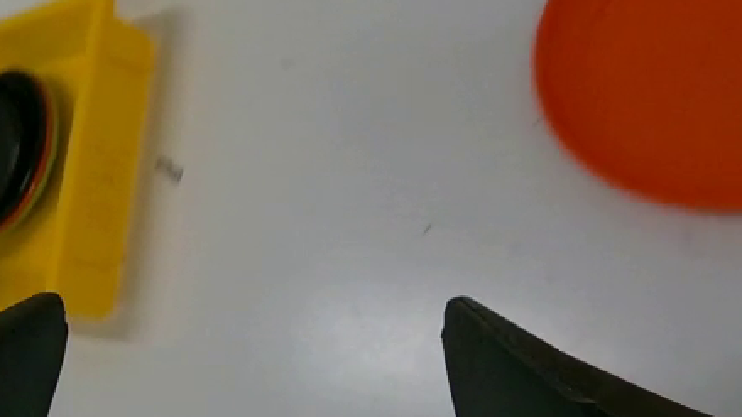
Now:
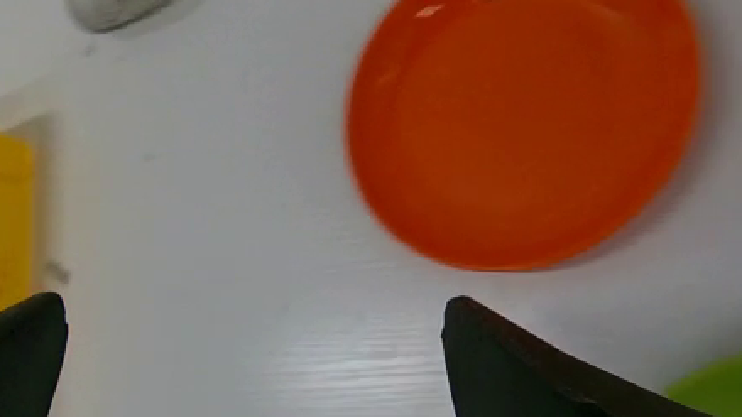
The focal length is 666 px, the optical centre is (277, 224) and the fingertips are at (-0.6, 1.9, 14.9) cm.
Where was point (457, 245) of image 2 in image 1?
[656, 179]
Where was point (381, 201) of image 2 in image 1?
[569, 126]
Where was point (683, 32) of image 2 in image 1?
out of view
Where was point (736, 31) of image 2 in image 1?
out of view
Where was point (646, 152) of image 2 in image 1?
out of view
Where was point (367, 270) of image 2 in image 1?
[538, 199]
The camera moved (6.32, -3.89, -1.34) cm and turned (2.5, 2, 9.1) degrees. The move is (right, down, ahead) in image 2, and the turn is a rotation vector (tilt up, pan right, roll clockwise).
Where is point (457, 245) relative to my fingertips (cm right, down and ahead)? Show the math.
Same point in image 1: (656, 179)
Lens distortion: small
Corrected for the turn = (656, 179) rotated by (-2.5, -2, -9.1) degrees = (615, 152)
Shift in x = 615 − 457 = 158 px
Pixels from centre = 615 − 277 = 338 px
Depth = (focal length × move right − pixels from centre × move ahead) / shift = (666 × 6.32 − 338 × (-1.34)) / 158 = (4209.12 − (-452.92)) / 158 = 4662.04 / 158 = 29.5 cm
Right of the camera = (x − centre x) × depth / focal length = (457 − 277) × 29.5 / 666 = 8.0 cm
Down from the camera = (y − centre y) × depth / focal length = (245 − 224) × 29.5 / 666 = 0.9 cm
From the fingertips = (right, down, depth) − fingertips = (8.0, 0.9, 29.5) − (-0.6, 1.9, 14.9) = (8.6, -1.0, 14.6) cm
Between the fingers? no
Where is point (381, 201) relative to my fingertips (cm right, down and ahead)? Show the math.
Same point in image 1: (569, 126)
Lens distortion: small
Corrected for the turn = (569, 126) rotated by (-2.5, -2, -9.1) degrees = (524, 114)
Shift in x = 524 − 381 = 143 px
Pixels from centre = 524 − 277 = 247 px
Depth = (focal length × move right − pixels from centre × move ahead) / shift = (666 × 6.32 − 247 × (-1.34)) / 143 = (4209.12 − (-330.98)) / 143 = 4540.1 / 143 = 31.7 cm
Right of the camera = (x − centre x) × depth / focal length = (381 − 277) × 31.7 / 666 = 5.0 cm
Down from the camera = (y − centre y) × depth / focal length = (201 − 224) × 31.7 / 666 = -1.1 cm
From the fingertips = (right, down, depth) − fingertips = (5.0, -1.1, 31.7) − (-0.6, 1.9, 14.9) = (5.6, -3.0, 16.8) cm
Between the fingers? no
